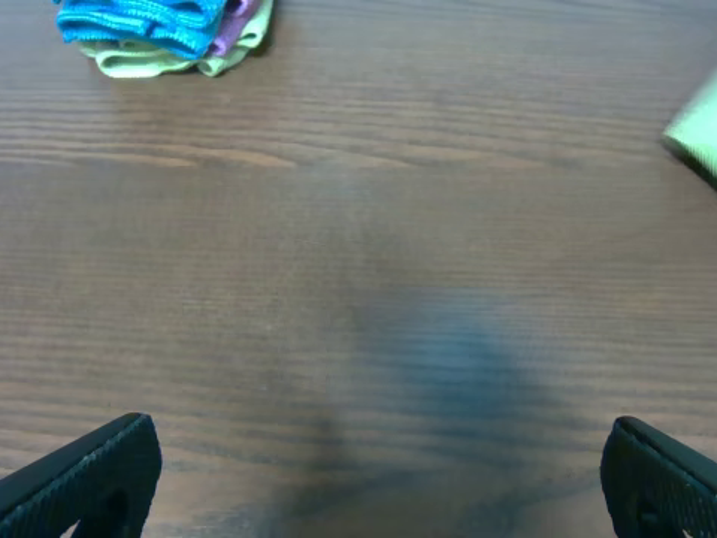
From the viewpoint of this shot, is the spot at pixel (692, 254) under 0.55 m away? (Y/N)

Y

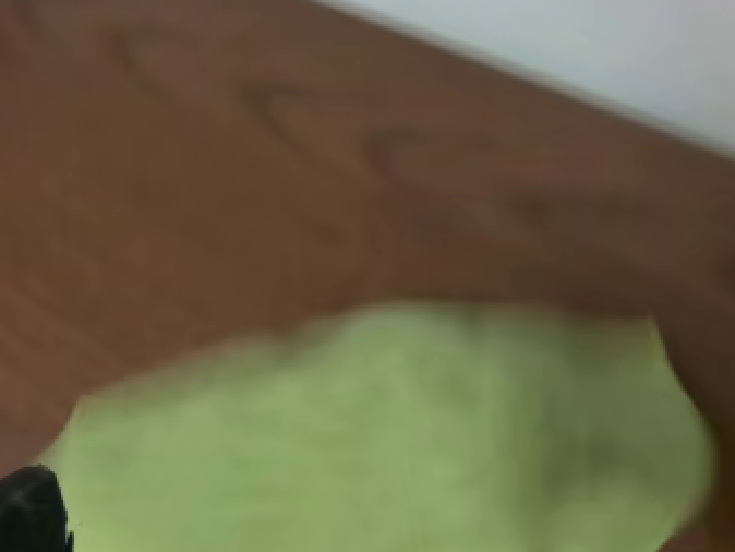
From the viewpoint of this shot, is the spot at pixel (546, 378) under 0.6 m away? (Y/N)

Y

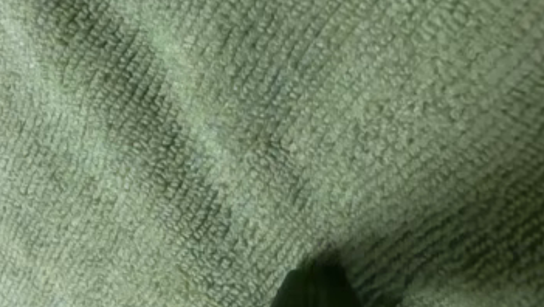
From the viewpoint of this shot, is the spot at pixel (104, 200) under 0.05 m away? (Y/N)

N

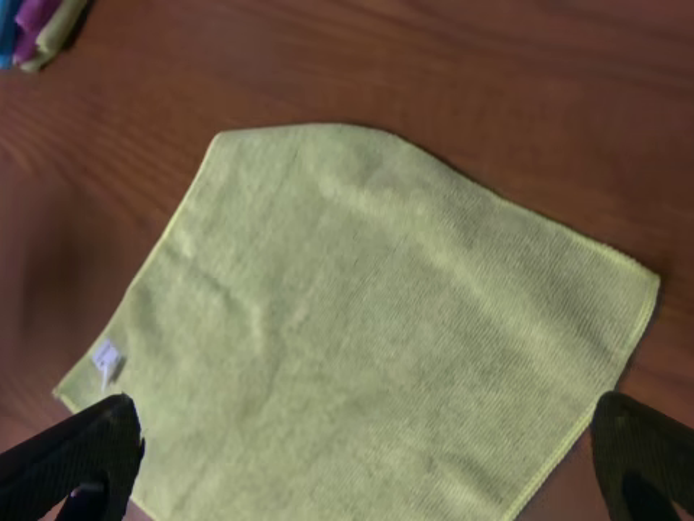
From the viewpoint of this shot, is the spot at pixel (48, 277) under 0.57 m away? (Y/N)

Y

